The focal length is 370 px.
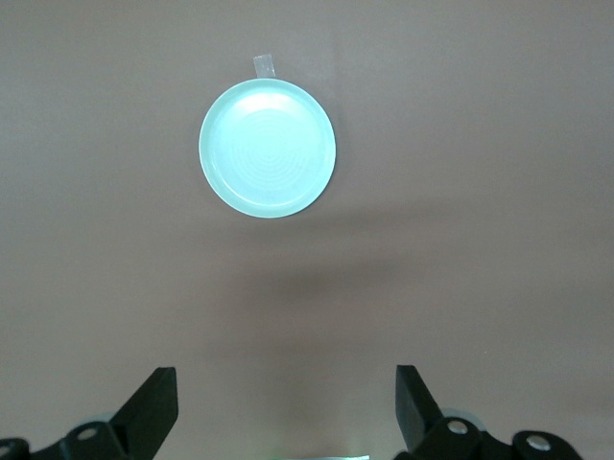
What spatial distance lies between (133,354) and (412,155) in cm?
52.7

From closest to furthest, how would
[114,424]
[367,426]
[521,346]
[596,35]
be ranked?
[114,424], [596,35], [521,346], [367,426]

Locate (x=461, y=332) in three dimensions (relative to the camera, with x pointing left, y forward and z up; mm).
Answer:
(-233, 569, -151)

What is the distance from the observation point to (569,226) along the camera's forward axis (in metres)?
0.53

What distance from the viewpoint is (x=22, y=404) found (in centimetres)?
62.6

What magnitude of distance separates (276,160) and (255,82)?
10.3 centimetres

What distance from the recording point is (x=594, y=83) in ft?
1.57

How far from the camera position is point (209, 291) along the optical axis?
1.853 feet

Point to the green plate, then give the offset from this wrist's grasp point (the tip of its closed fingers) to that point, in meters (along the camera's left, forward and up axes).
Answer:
(269, 148), offset (0.046, 0.345, 0.180)

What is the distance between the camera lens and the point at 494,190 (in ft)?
1.69

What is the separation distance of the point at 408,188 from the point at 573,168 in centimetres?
22.6

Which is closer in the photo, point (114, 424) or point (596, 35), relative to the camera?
point (114, 424)

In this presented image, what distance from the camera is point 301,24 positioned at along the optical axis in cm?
47.2

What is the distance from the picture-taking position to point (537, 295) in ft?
1.81

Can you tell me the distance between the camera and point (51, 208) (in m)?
0.54

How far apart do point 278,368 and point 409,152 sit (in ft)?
1.26

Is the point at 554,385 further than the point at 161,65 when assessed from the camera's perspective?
Yes

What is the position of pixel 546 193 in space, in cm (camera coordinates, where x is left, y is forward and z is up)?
(-33.0, 51.4, 5.7)
